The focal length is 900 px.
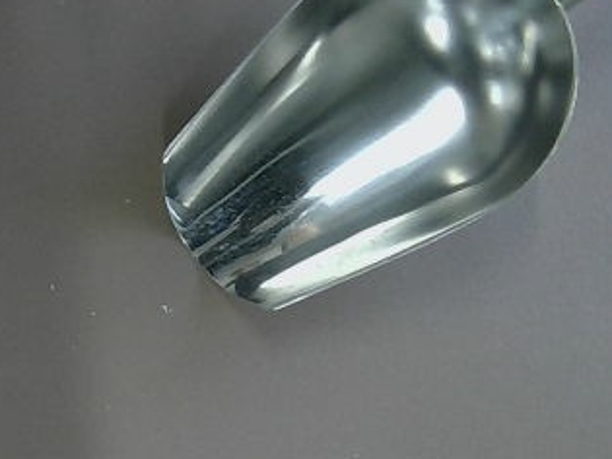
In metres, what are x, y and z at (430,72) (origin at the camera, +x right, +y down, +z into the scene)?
(0.042, -0.054, 0.324)

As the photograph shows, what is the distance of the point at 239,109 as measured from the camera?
1.043 ft

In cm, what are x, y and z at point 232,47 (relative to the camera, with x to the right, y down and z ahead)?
(-2.8, -6.8, 34.6)

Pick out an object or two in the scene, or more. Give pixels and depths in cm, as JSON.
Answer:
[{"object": "steel scoop", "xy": [377, 117], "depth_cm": 32.2}]

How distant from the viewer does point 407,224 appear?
0.324 metres

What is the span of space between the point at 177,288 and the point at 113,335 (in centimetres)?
3.0

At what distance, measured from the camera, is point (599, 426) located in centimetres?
35.4

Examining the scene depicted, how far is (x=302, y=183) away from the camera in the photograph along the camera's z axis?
0.320 meters

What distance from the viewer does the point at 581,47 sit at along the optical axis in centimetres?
35.8

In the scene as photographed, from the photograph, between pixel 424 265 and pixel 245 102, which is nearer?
pixel 245 102

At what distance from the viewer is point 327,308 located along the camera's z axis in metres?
0.345

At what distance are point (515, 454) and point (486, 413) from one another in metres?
0.020

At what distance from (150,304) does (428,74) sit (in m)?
0.130

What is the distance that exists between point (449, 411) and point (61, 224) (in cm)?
16.5

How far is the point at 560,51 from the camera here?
12.40 inches

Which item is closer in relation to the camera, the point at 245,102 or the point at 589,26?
the point at 245,102

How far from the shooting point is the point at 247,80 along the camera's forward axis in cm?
31.7
